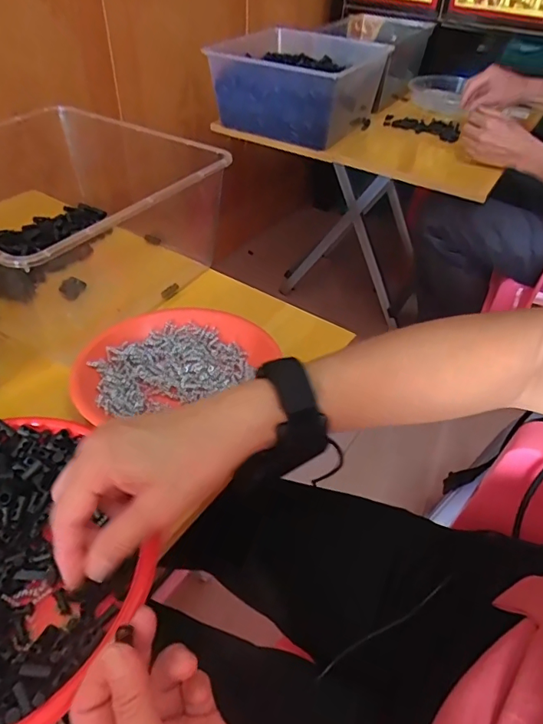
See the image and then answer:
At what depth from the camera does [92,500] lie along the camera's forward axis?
27.3cm

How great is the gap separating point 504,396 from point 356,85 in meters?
0.92

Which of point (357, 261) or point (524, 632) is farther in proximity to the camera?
point (357, 261)

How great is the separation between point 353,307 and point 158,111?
79.4 cm

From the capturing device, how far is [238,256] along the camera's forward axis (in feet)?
5.43

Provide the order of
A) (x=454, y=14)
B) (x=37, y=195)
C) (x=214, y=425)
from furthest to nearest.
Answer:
(x=454, y=14), (x=37, y=195), (x=214, y=425)

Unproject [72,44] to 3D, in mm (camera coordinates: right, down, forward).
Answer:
(-357, -571, 870)

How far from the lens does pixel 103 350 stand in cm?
48.8

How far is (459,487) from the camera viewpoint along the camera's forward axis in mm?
795

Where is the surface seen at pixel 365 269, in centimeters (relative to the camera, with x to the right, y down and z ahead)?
(27.3, -26.8, 140.7)

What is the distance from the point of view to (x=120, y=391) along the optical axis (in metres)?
0.45

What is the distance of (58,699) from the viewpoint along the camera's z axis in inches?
10.73

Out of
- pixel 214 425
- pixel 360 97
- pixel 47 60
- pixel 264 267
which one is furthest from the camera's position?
pixel 264 267

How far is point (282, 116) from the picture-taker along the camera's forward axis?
3.091 feet

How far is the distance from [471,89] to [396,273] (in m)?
0.45

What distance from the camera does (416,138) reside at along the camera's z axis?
3.572 feet

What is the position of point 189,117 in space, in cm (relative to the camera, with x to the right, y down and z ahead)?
(-20.7, -61.3, 121.6)

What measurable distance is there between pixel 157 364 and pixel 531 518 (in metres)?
0.40

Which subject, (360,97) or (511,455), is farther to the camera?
(360,97)

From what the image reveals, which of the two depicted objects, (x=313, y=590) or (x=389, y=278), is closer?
(x=313, y=590)

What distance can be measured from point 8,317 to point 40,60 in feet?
1.98

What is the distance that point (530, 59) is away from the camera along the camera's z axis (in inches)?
56.22

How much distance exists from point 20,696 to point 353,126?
1.14m
